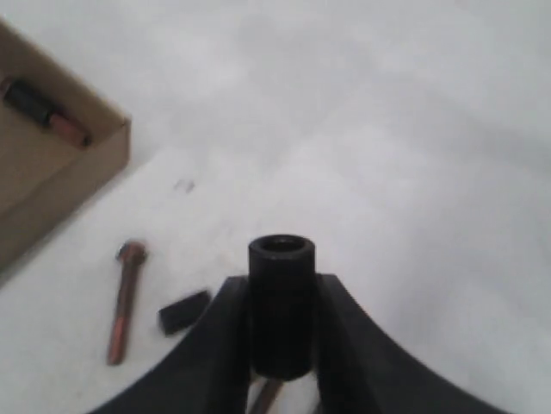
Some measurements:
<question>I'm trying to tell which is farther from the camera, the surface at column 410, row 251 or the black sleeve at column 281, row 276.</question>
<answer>The surface at column 410, row 251.</answer>
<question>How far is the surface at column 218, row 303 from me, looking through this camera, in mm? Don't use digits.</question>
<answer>Ninety-eight millimetres.</answer>
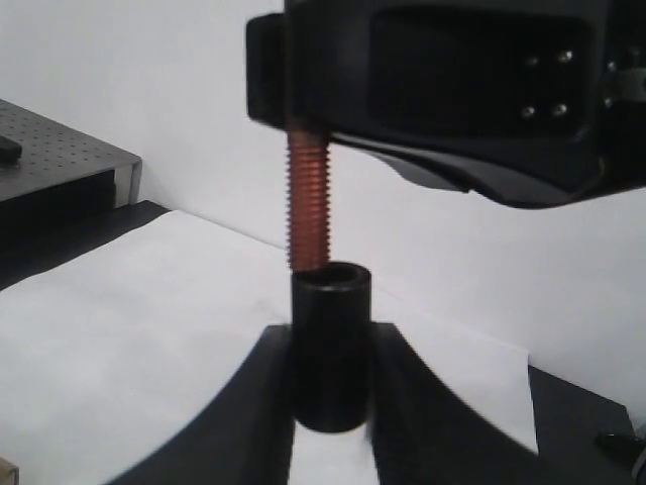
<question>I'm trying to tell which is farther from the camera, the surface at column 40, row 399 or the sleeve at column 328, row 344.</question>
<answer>The surface at column 40, row 399.</answer>
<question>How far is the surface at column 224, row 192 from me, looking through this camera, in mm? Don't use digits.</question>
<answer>Seven hundred eighty-one millimetres.</answer>
